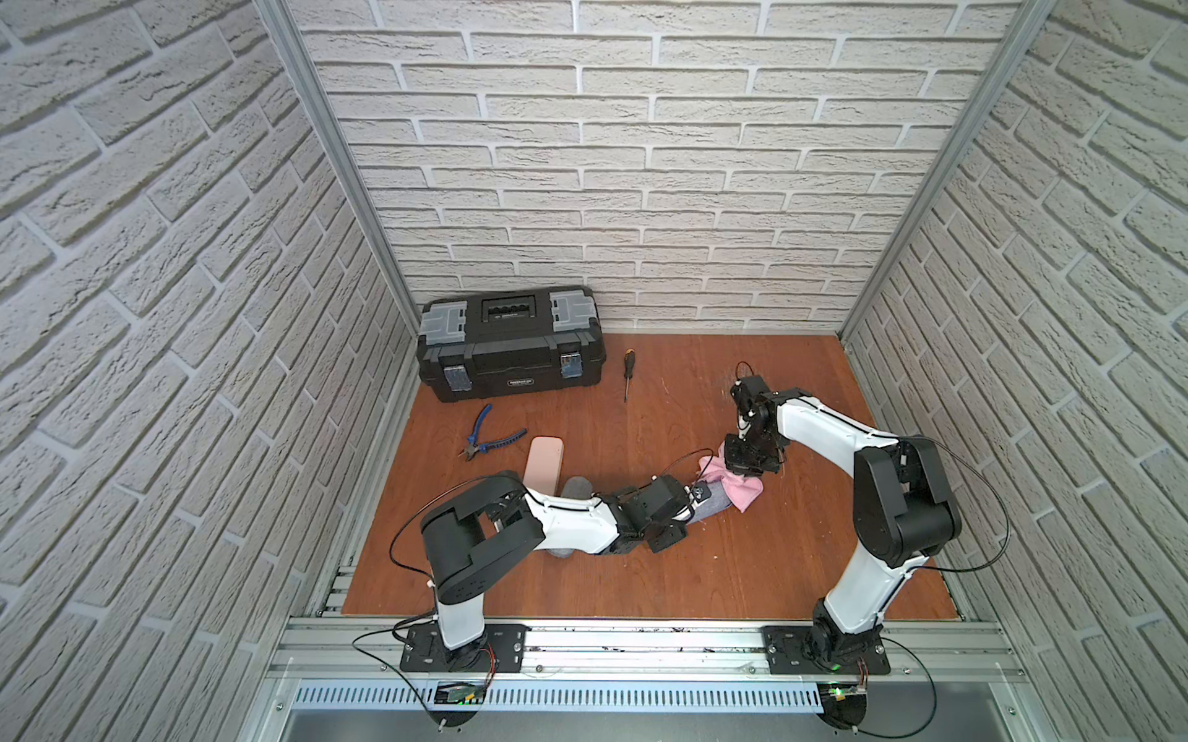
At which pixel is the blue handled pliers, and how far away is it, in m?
(473, 448), 0.983 m
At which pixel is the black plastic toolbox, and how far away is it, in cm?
(547, 339), 97.1 cm
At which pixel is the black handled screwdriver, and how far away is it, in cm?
(629, 357), 114.9 cm
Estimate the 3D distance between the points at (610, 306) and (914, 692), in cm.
98.2
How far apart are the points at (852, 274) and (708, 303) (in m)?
0.359
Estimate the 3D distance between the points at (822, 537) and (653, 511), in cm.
41.5
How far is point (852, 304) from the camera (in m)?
1.190
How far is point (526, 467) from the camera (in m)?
0.943
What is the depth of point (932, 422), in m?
0.937
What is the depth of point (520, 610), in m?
0.799
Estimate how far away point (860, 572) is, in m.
0.579
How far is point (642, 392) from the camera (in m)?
1.108
